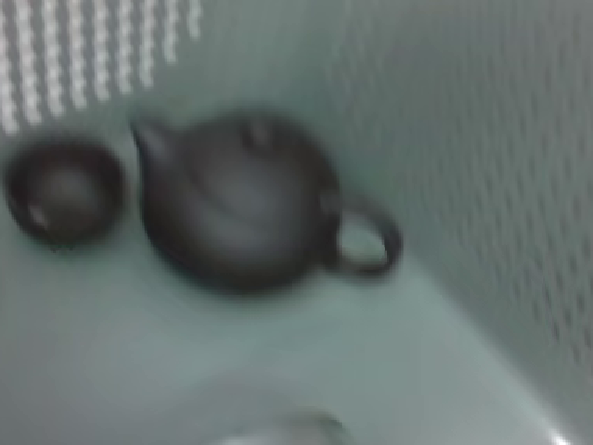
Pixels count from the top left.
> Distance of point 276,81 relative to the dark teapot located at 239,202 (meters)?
0.090
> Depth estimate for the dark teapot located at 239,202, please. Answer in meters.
0.346
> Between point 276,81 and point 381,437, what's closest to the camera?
point 381,437
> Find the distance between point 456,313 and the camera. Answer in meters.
0.392
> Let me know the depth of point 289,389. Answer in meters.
0.358
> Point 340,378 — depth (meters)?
0.365
